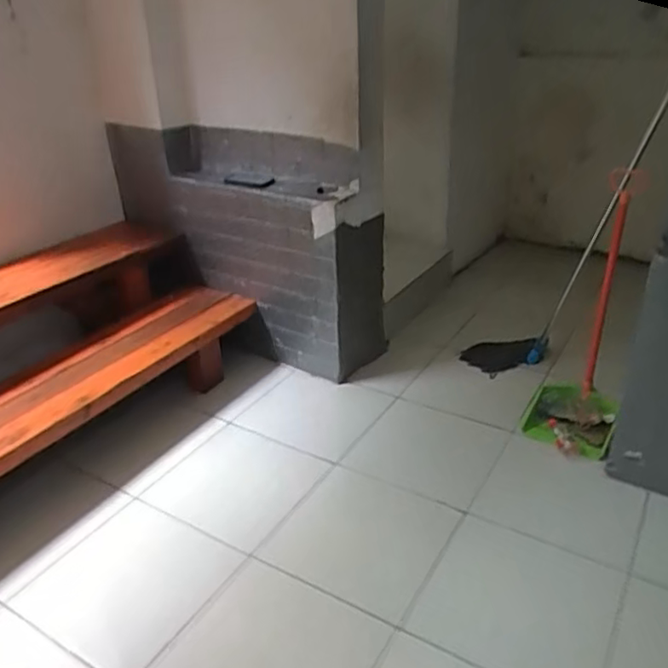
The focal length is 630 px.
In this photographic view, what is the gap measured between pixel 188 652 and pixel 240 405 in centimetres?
82.3

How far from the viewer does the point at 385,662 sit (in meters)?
1.267

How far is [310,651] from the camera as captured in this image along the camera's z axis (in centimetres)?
128.6

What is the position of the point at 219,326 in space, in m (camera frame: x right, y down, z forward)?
(-0.371, -0.023, 2.037)

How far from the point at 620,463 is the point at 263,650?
0.977m

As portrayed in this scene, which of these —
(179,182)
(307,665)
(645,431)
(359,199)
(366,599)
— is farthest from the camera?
(179,182)

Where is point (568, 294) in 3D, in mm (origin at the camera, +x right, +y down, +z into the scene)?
(752, -127, 2015)

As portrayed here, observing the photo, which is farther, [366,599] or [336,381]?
[336,381]

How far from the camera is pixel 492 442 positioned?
1793mm

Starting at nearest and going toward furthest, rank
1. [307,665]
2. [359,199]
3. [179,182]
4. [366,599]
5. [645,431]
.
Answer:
[307,665], [366,599], [645,431], [359,199], [179,182]

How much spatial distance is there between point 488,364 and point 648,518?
0.739 m

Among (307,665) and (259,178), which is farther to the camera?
(259,178)

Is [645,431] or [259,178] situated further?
[259,178]

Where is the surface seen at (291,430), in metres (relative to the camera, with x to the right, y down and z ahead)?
(-0.131, 0.300, 1.950)

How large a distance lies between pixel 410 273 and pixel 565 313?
0.562 m

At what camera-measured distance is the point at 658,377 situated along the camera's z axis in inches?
58.59

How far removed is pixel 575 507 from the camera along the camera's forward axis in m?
1.548

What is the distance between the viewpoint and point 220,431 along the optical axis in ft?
6.284

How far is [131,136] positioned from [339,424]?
3.790 feet

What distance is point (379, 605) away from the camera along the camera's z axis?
1.377 metres

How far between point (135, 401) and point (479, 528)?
1.137m

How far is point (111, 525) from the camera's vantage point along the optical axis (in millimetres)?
1618

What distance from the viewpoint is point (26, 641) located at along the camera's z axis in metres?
1.343
